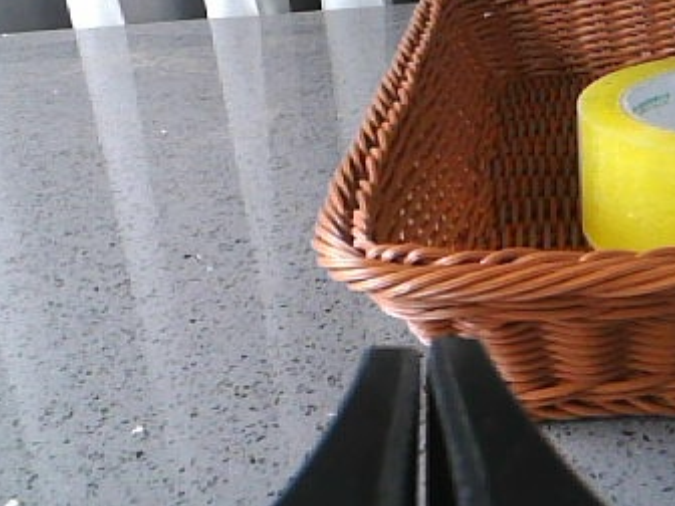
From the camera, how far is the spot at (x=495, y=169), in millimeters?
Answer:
425
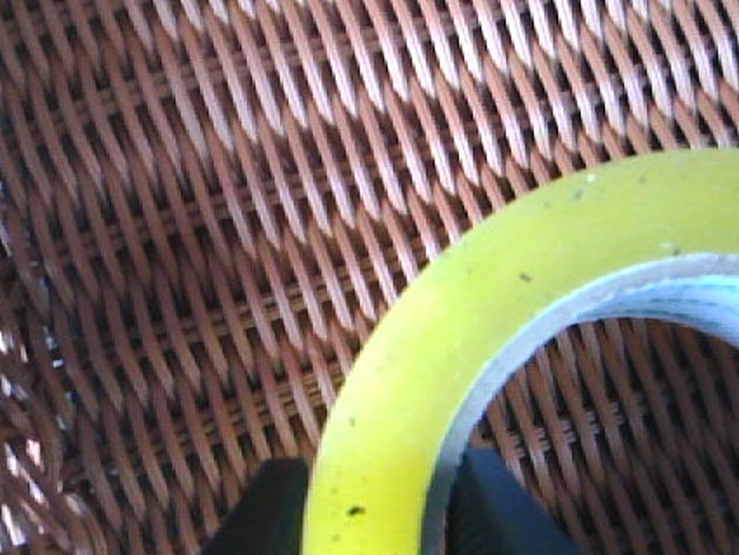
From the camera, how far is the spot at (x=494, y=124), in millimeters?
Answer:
185
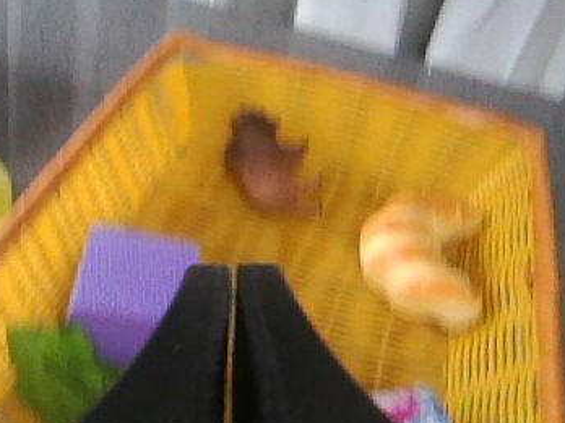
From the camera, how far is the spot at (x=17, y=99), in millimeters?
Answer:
610
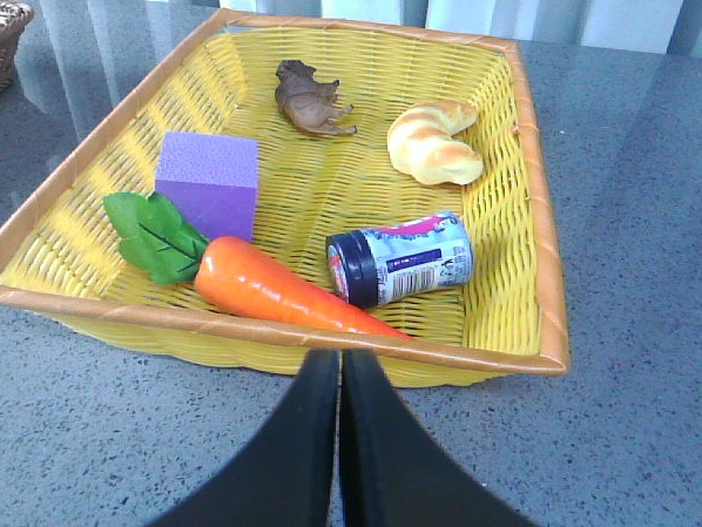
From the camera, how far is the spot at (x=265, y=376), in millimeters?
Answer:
332
